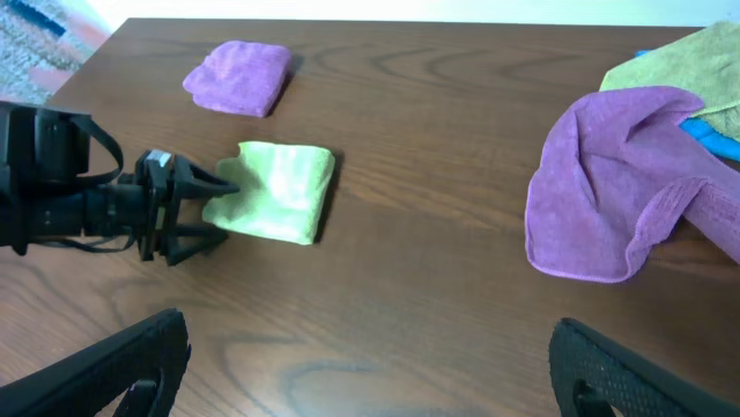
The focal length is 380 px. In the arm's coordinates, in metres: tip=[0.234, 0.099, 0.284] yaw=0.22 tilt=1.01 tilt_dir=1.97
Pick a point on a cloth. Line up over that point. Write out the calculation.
Cloth: at (622, 187)
Spot straight below the gripper: (457, 413)
Error right in the image: about 0.197 m
Error up in the image: about 0.208 m
Image right, in the arm's axes = (cos(yaw), sin(yaw)) = (cos(0.22), sin(0.22)) = (0.976, 0.218)
Image up, in the arm's axes = (-sin(yaw), cos(yaw)) = (-0.218, 0.976)
Move = error right * image right + error up * image up = 0.197 * (0.976, 0.218) + 0.208 * (-0.218, 0.976) = (0.147, 0.246) m
Target = tip + move = (0.234, 0.099) + (0.147, 0.246) = (0.381, 0.345) m
Length of the move = sqrt(0.147^2 + 0.246^2) = 0.287 m
Lined up before moving (within 0.02 m)? 0.287 >= 0.02, so no
